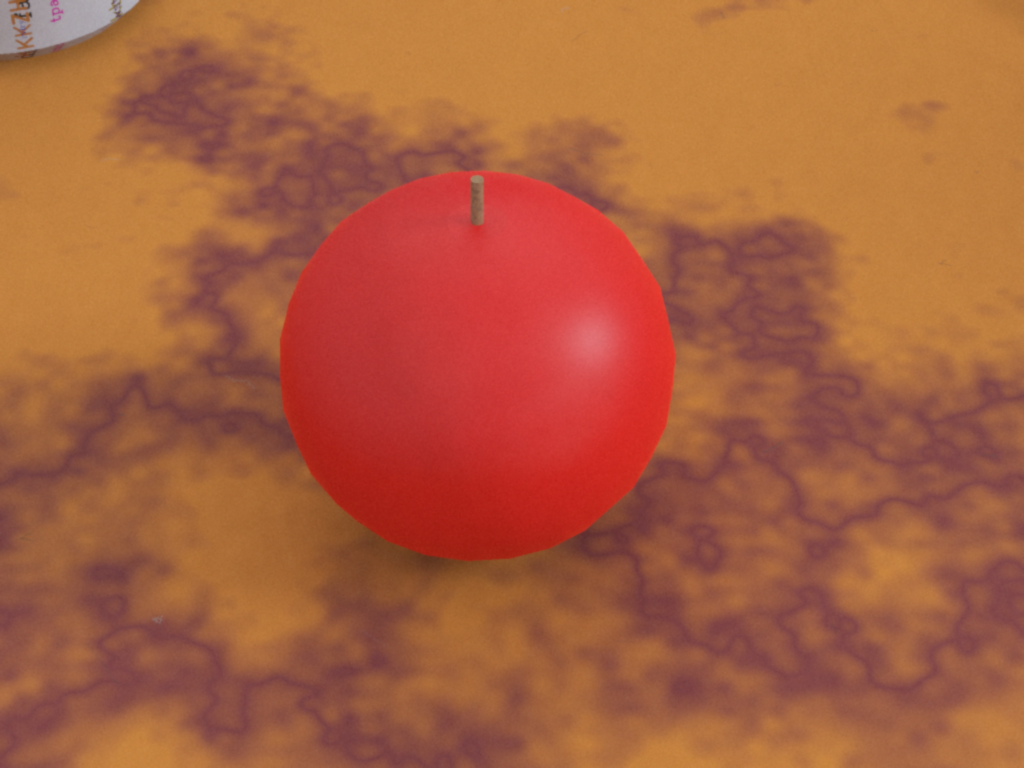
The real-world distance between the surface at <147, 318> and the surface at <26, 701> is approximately 4.6 inches.
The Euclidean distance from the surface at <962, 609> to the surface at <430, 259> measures 5.3 inches.
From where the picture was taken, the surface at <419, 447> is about 14.4 inches away.
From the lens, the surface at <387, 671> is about 15.3 inches away.
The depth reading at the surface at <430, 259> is 14.6 inches.
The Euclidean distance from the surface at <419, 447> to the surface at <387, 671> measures 2.1 inches.
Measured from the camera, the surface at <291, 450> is 17.1 inches away.
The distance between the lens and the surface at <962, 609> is 15.9 inches.
